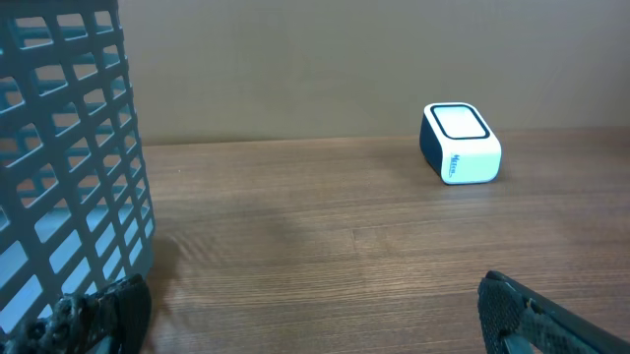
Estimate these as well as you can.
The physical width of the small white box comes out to 119 mm.
